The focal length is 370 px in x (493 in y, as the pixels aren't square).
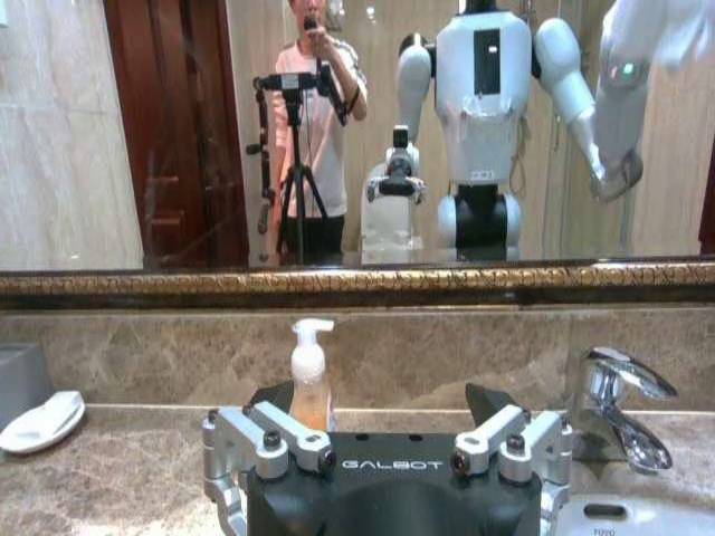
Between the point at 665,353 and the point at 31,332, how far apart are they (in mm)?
1028

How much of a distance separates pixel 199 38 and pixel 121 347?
158.2cm

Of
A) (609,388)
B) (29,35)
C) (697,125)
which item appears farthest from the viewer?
(697,125)

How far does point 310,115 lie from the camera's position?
1.78m

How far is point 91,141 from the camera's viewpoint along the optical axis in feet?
3.51

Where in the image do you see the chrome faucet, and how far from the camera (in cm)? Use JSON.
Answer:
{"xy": [641, 443], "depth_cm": 38.0}

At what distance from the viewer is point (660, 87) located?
1888 millimetres

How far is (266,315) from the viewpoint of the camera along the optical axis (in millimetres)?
586

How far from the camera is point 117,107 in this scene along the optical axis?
117.1 centimetres

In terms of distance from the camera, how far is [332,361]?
1.936 feet

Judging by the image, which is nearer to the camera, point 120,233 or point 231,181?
point 120,233

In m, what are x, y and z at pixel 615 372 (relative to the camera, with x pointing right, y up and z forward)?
(0.308, -0.091, 0.436)

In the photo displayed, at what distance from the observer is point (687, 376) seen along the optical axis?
53.8cm

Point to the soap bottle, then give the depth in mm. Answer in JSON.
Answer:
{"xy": [311, 374], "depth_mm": 470}

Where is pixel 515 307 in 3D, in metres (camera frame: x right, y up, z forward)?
(0.234, -0.040, 0.546)

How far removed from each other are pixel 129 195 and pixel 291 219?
719mm

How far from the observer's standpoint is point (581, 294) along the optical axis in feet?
1.74

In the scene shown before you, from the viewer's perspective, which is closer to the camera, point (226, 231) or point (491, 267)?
point (491, 267)

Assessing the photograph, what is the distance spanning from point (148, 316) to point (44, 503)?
8.76 inches
